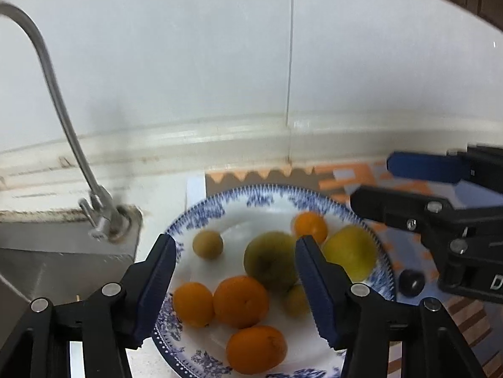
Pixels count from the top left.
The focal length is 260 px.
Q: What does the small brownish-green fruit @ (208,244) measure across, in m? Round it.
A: approx. 0.03 m
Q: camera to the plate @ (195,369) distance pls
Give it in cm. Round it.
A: approx. 14 cm
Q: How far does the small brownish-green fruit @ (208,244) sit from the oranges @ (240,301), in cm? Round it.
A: approx. 7 cm
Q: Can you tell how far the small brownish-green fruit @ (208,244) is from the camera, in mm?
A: approx. 219 mm
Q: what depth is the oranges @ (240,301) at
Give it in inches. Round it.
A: approx. 6 in
